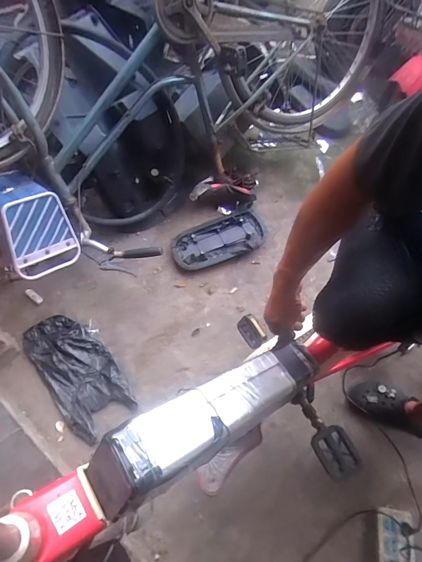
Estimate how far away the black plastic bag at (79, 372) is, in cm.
114.7
